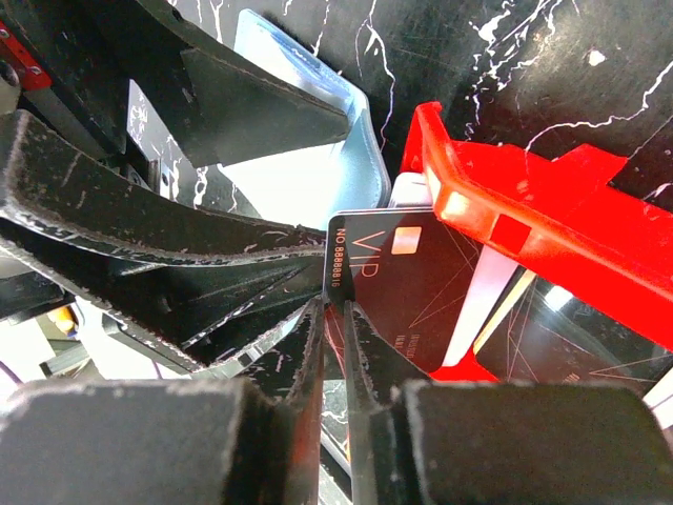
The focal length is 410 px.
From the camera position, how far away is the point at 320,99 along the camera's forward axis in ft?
0.626

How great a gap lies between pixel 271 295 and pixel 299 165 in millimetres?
100

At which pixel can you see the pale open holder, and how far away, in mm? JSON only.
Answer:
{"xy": [305, 168], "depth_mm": 222}

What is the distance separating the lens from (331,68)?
0.196 metres

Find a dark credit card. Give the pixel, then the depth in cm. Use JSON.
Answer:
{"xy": [415, 279], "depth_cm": 14.6}

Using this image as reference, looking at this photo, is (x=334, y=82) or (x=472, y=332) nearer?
(x=472, y=332)

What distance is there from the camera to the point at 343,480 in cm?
32.5

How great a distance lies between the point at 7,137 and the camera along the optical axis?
0.072m

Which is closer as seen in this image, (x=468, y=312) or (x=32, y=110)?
(x=32, y=110)

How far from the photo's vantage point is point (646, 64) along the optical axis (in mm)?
120

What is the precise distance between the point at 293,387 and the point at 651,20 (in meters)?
0.139

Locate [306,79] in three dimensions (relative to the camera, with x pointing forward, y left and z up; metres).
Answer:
(0.193, 0.016, 0.084)

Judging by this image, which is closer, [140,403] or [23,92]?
[140,403]

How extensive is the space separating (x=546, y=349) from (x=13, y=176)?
0.563 ft

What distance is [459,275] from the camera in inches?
5.86

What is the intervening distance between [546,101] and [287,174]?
0.451ft

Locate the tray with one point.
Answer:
(526, 200)

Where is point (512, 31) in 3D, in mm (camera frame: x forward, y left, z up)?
(140, -59, 77)

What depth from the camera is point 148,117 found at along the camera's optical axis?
13.21 inches

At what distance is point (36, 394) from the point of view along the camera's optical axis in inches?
1.34
